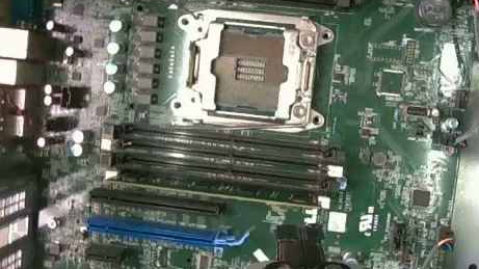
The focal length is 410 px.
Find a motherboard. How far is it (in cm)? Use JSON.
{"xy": [228, 102], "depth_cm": 27.1}
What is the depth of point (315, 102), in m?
0.271
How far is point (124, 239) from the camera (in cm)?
28.5
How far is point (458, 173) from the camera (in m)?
0.268
